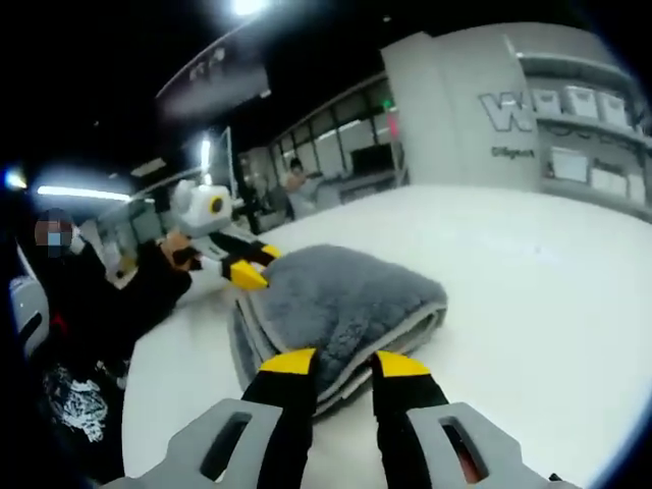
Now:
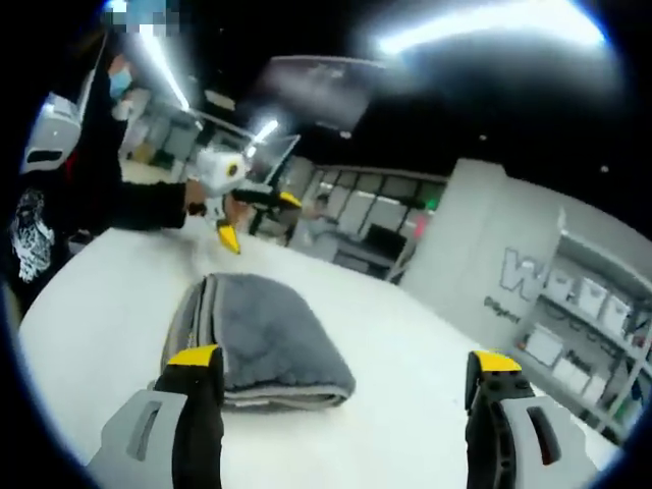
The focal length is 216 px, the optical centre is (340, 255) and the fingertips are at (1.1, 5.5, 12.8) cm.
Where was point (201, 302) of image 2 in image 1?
[246, 325]
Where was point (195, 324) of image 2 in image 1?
[252, 348]
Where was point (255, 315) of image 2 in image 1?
[301, 291]
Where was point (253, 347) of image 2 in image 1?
[319, 326]
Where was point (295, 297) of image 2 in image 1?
[330, 249]
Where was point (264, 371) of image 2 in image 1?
[344, 343]
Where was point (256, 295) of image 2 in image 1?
[292, 273]
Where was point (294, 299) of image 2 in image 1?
[330, 250]
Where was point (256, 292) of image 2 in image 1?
[290, 271]
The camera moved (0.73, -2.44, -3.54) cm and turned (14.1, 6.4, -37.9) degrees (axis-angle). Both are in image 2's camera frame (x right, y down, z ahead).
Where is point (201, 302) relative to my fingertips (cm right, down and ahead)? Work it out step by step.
Match in image 1: (246, 325)
Lens distortion: too large to triangulate
Depth: about 20.2 cm
Right of the camera: about -15.7 cm
Down from the camera: about 5.3 cm
Offset = (right, down, depth) - fingertips = (-15.7, 5.3, 20.2) - (1.1, 5.5, 12.8) = (-16.8, -0.2, 7.4) cm
Between the fingers? no
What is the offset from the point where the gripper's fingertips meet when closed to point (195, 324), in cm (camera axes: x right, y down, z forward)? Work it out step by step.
Match in image 1: (252, 348)
Lens distortion: too large to triangulate
Depth: about 17.7 cm
Right of the camera: about -15.0 cm
Down from the camera: about 7.1 cm
Offset = (right, down, depth) - fingertips = (-15.0, 7.1, 17.7) - (1.1, 5.5, 12.8) = (-16.1, 1.6, 4.9) cm
Between the fingers? no
